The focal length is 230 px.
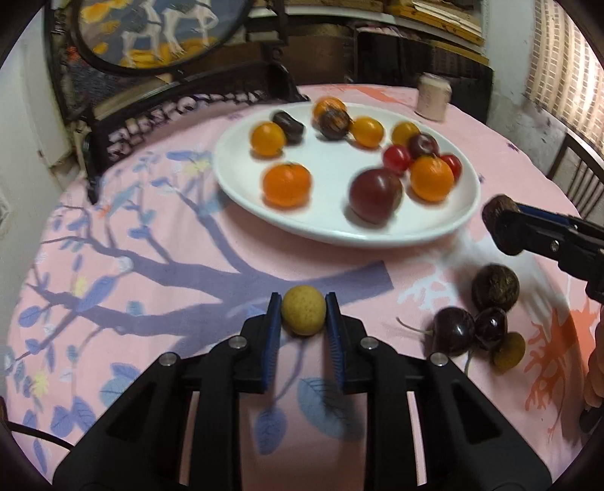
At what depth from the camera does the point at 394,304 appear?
0.133 metres

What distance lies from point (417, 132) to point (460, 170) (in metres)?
0.060

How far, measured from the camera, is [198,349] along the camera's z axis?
4.52 inches

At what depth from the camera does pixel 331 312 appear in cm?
10.4

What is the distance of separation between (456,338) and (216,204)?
0.663ft

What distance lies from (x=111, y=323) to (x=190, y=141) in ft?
0.893

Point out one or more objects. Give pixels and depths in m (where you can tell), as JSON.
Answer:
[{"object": "small yellow round fruit", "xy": [304, 315], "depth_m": 0.110}, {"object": "white oval plate", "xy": [332, 227]}, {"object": "chair", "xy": [581, 178]}]

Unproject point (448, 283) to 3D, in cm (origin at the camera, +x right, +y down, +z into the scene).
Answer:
(10.4, 3.1, 13.9)

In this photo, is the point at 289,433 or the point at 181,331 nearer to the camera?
the point at 289,433

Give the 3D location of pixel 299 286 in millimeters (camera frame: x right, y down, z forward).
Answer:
(-1, 25, 120)

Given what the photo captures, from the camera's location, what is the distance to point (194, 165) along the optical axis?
241 mm

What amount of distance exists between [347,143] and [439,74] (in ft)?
6.753

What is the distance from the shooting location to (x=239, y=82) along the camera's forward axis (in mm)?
329

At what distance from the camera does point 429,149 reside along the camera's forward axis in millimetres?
193

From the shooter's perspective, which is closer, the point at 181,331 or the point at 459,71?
the point at 181,331

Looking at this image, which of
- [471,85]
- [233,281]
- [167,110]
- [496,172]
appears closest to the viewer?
[233,281]

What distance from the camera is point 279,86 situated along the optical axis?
1.197 feet

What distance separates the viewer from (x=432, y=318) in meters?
0.124
